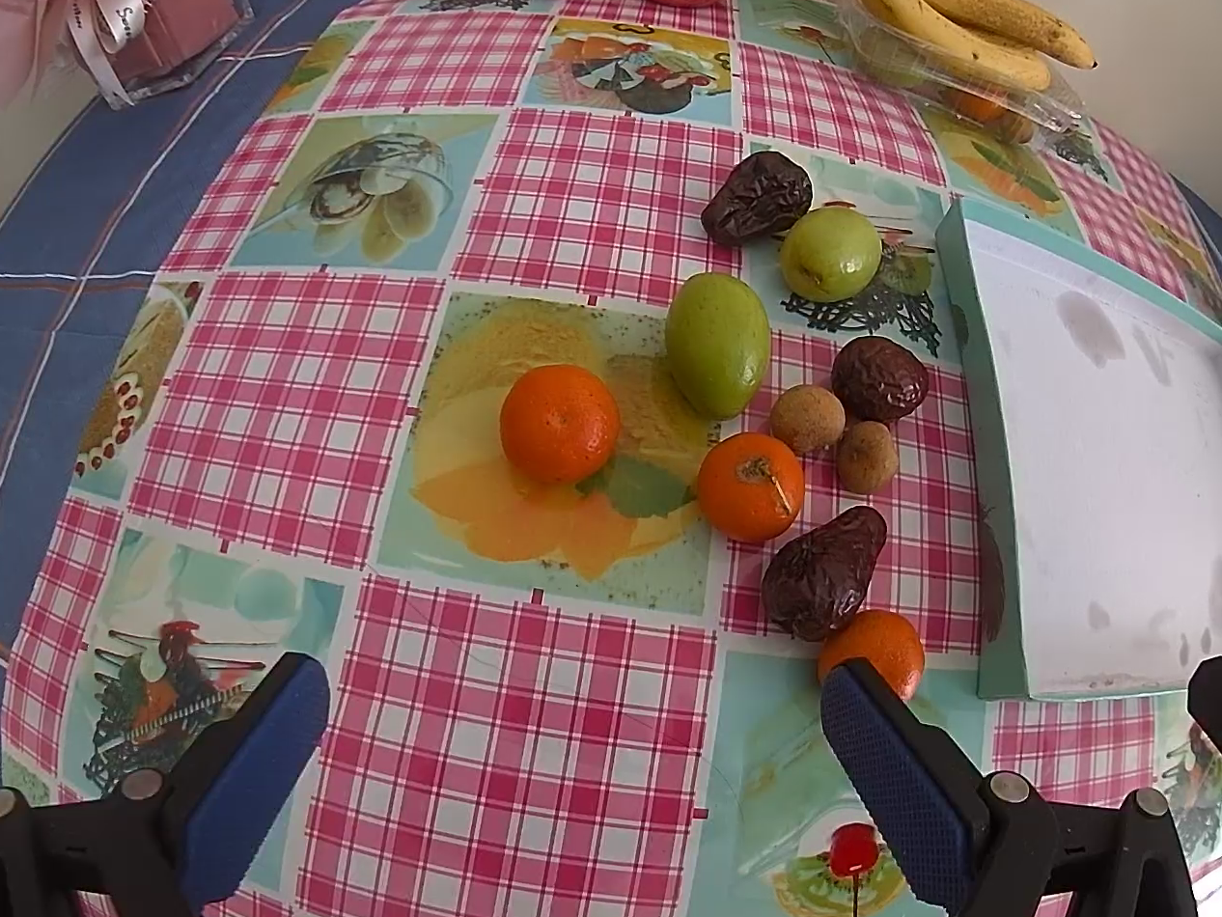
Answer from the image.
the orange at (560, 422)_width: 3.9 cm
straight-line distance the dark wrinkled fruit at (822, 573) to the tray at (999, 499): 8.7 cm
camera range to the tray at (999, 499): 17.9 cm
